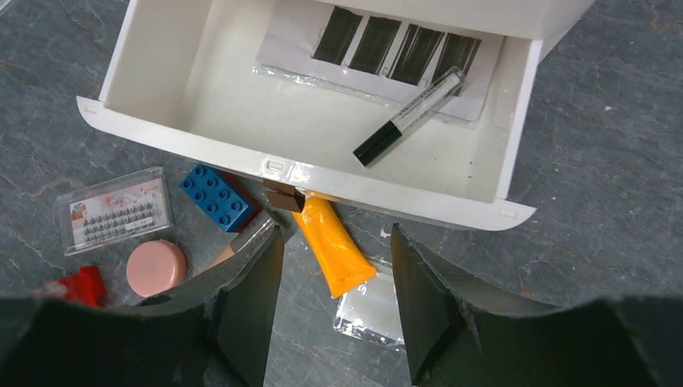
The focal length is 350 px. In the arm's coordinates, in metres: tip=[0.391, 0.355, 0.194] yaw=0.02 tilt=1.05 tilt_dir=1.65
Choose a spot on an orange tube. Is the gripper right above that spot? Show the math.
Orange tube: pixel (347, 269)
Where the gripper would land: (358, 242)
Error right in the image ≈ -0.009 m
Error up in the image ≈ -0.025 m
Image right, in the arm's axes = (cos(yaw), sin(yaw)) = (cos(0.02), sin(0.02)) = (1.000, 0.020)
Image up, in the arm's axes = (-sin(yaw), cos(yaw)) = (-0.020, 1.000)
Move = error right × image right + error up × image up = -0.009 × (1.000, 0.020) + (-0.025) × (-0.020, 1.000) = (-0.008, -0.025) m
Target = tip + move = (0.391, 0.355) + (-0.008, -0.025) = (0.383, 0.330) m
Length of the move = √((-0.008)² + (-0.025)²) = 0.026 m
Lined up (within 0.02 m)? 0.026 ≥ 0.02, so no
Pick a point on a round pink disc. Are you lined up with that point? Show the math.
Round pink disc: pixel (155, 269)
Where the gripper would land: (358, 242)
Error right in the image ≈ -0.195 m
Error up in the image ≈ -0.026 m
Image right, in the arm's axes = (cos(yaw), sin(yaw)) = (cos(0.02), sin(0.02)) = (1.000, 0.020)
Image up, in the arm's axes = (-sin(yaw), cos(yaw)) = (-0.020, 1.000)
Move = error right × image right + error up × image up = -0.195 × (1.000, 0.020) + (-0.026) × (-0.020, 1.000) = (-0.194, -0.030) m
Target = tip + move = (0.391, 0.355) + (-0.194, -0.030) = (0.197, 0.325) m
Length of the move = √((-0.194)² + (-0.030)²) = 0.196 m
Lined up (within 0.02 m)? 0.196 ≥ 0.02, so no
